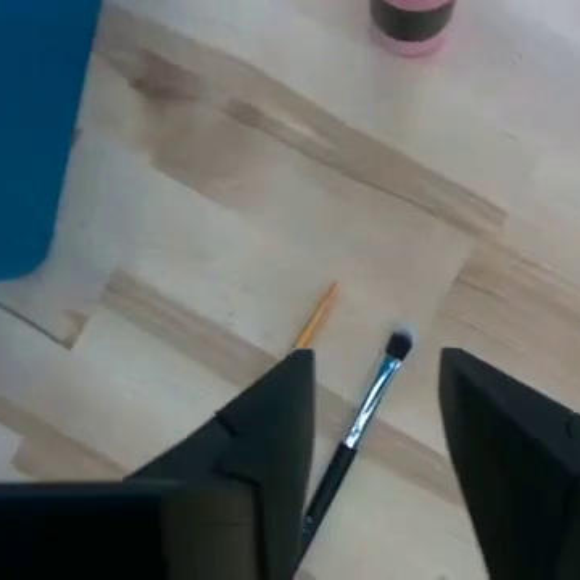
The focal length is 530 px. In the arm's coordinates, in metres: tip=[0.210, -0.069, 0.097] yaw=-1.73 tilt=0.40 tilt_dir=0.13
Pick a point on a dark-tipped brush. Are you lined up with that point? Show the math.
Dark-tipped brush: pixel (381, 374)
Spot straight below the gripper: (396, 337)
Error right in the picture ≈ -0.006 m
Error up in the picture ≈ -0.016 m
Picture right, in the arm's axes = (cos(yaw), sin(yaw)) = (cos(-1.73), sin(-1.73)) = (-0.159, -0.987)
Picture up, in the arm's axes = (-sin(yaw), cos(yaw)) = (0.987, -0.159)
Move = error right × picture right + error up × picture up = -0.006 × (-0.159, -0.987) + (-0.016) × (0.987, -0.159) = (-0.015, 0.008) m
New position = tip + move = (0.210, -0.069) + (-0.015, 0.008) = (0.195, -0.061) m
Length of the move = √((-0.015)² + 0.008²) = 0.017 m
Lined up (within 0.02 m)? 0.017 < 0.02, so yes
